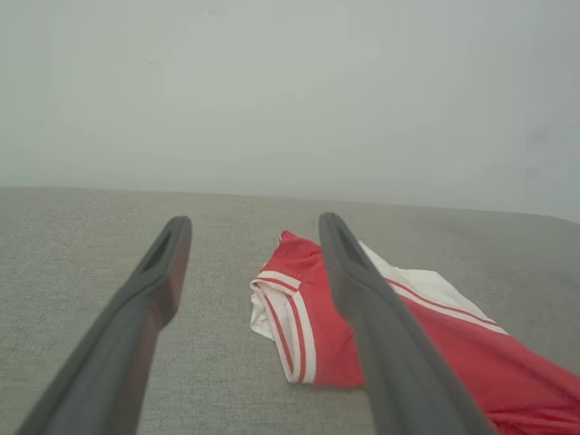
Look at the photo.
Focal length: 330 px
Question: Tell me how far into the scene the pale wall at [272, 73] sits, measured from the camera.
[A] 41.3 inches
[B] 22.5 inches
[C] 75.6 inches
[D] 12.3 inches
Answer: [B] 22.5 inches

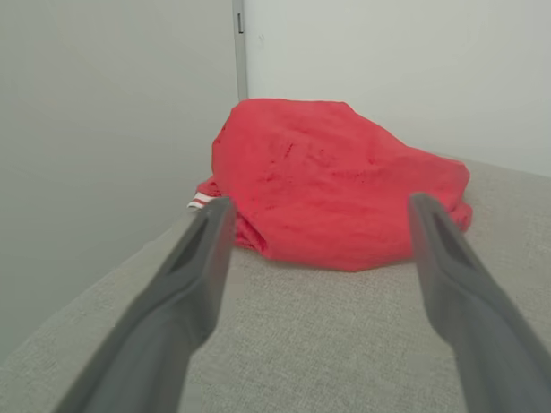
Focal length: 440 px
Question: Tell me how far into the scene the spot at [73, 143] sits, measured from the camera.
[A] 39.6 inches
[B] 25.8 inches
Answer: [B] 25.8 inches

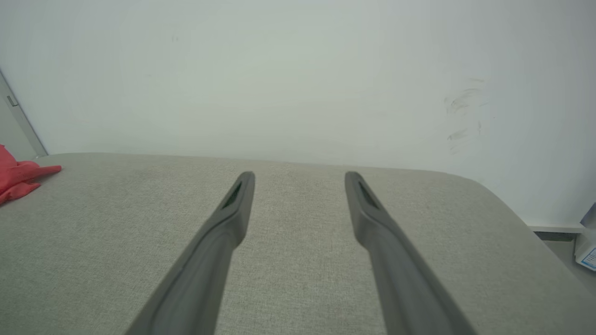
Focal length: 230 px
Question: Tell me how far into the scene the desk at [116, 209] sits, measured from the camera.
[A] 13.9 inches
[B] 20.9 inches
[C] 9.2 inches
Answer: [A] 13.9 inches

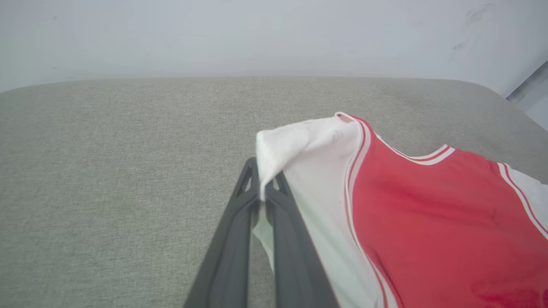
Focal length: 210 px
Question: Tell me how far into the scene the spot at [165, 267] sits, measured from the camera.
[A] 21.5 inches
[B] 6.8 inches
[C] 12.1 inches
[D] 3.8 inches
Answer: [B] 6.8 inches

